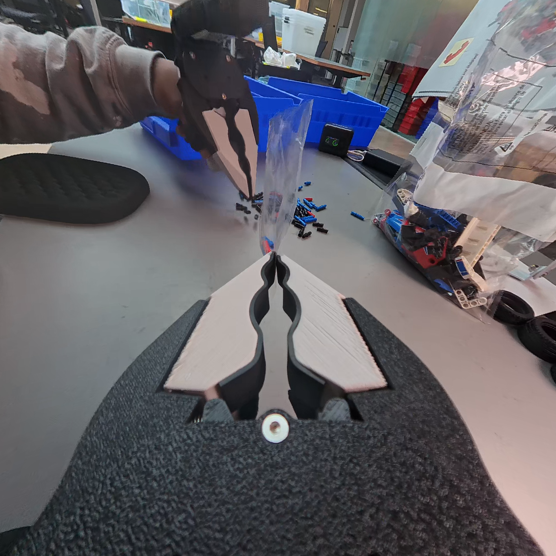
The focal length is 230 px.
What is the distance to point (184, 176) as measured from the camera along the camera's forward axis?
15.15 inches

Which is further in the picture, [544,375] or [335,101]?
[335,101]

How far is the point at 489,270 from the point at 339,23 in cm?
723.3

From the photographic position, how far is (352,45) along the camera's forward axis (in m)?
4.744

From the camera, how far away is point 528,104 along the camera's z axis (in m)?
0.171

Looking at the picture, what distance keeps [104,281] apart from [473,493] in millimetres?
266

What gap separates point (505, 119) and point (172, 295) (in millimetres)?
311

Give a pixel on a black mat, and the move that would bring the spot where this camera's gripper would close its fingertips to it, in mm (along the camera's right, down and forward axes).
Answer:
[66,186], offset (-250, -94, 123)

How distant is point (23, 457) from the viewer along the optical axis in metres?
0.128

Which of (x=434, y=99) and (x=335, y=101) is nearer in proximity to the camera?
(x=335, y=101)

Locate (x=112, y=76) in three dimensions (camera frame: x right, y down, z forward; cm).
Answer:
(-19.5, -23.6, 27.4)

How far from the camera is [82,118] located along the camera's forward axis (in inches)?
11.73

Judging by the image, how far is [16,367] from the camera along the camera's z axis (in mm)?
157

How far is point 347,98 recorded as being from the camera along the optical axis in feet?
2.506

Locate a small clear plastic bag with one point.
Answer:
(284, 180)

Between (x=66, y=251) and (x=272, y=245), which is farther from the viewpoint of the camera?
(x=66, y=251)

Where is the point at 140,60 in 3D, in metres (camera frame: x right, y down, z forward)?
(-0.159, -0.251, 0.270)

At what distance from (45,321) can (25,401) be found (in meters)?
0.061

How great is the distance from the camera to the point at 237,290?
0.101m
